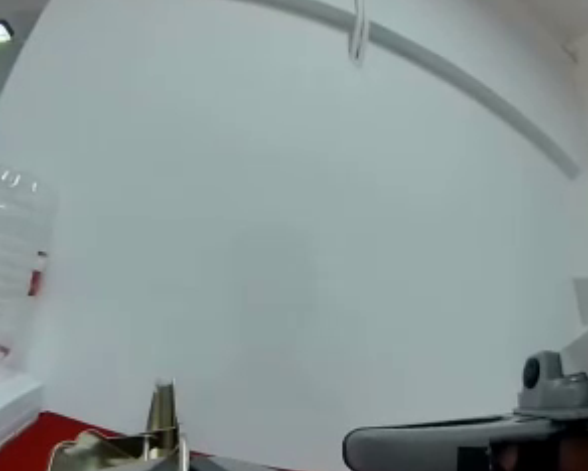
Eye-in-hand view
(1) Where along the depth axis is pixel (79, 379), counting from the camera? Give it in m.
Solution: It's roughly 0.550 metres from the lens.
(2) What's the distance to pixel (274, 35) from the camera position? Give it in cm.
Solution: Looks like 97.3 centimetres.
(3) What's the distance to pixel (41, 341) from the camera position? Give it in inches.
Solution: I'd estimate 21.0 inches.
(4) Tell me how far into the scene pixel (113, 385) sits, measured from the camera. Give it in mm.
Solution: The depth is 578 millimetres.
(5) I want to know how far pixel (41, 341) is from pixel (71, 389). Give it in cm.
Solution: Roughly 15.0 centimetres in a straight line.
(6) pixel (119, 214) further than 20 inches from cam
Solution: yes
